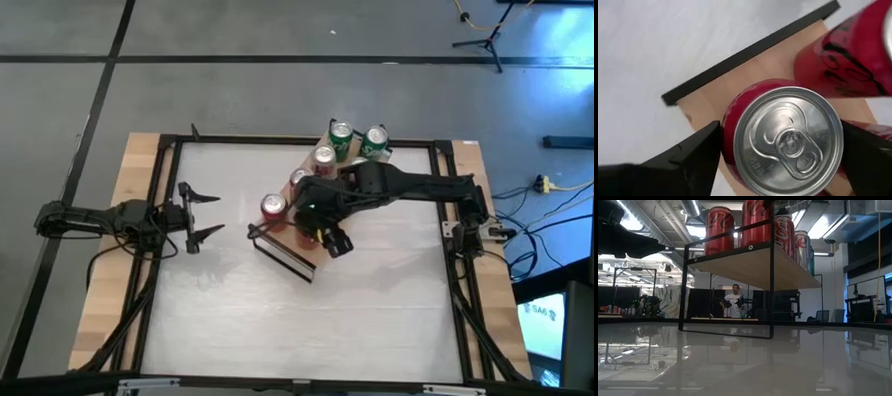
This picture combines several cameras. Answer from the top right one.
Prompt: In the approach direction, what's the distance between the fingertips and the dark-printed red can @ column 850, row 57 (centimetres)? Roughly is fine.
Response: Moving straight along its axis, the tool tip reaches the level of the dark-printed red can @ column 850, row 57 after 3 centimetres.

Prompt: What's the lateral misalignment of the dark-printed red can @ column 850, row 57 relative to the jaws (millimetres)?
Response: With respect to the gripper tips, the lateral displacement of the dark-printed red can @ column 850, row 57 is 51 millimetres to the right.

